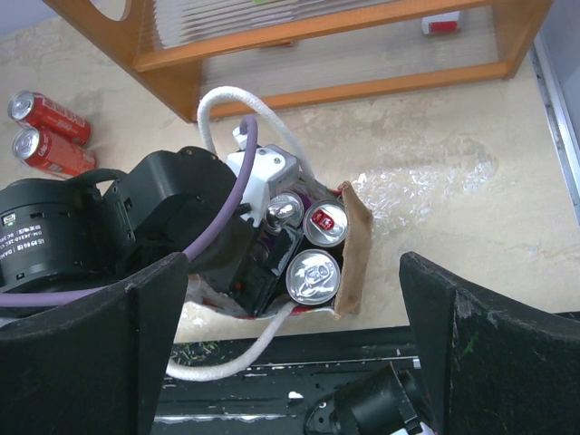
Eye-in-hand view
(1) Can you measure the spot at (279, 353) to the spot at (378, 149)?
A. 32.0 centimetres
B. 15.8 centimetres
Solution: A
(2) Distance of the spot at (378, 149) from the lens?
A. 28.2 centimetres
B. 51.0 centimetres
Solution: B
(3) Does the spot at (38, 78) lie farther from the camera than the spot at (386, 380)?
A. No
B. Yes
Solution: B
